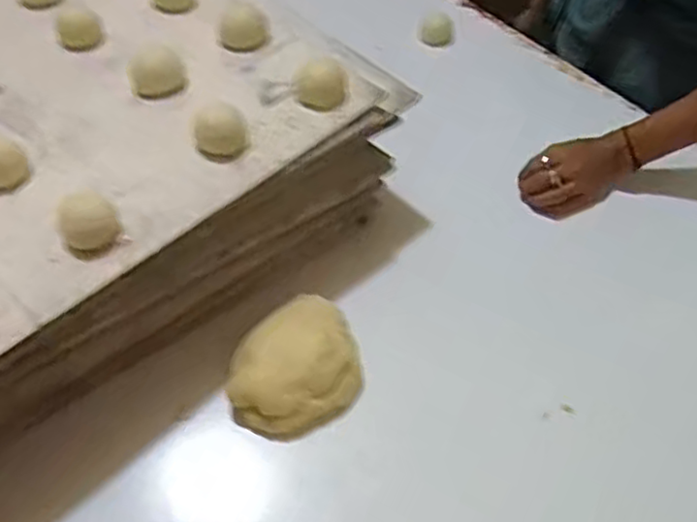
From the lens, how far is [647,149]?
863mm

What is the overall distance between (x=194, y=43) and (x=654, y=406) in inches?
24.43

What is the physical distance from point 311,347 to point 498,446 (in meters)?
0.27

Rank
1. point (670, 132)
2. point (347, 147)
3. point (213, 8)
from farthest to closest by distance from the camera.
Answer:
point (670, 132), point (213, 8), point (347, 147)

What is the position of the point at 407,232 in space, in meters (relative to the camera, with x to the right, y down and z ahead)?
(0.069, -0.032, 0.816)

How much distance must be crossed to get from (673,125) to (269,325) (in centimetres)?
54.3

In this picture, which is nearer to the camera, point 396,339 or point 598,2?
point 396,339

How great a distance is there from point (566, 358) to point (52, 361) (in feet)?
1.79

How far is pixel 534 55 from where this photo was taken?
1.09m

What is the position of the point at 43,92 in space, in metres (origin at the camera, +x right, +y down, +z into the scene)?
(-0.307, -0.169, 0.685)

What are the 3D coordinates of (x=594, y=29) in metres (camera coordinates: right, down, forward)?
(0.362, -0.340, 1.056)

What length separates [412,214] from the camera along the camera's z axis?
81.6 centimetres

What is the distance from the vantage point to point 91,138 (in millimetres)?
651

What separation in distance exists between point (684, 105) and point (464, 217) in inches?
11.32

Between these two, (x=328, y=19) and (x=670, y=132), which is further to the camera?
(x=328, y=19)

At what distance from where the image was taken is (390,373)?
799 mm

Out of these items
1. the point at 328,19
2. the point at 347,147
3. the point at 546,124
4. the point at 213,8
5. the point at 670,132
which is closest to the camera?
the point at 347,147

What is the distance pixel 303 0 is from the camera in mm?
1076

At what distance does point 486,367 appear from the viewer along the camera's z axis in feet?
2.64

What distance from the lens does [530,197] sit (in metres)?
0.86

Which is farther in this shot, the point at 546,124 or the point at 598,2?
the point at 598,2

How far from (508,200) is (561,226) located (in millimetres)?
71

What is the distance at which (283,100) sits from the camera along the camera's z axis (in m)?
0.69
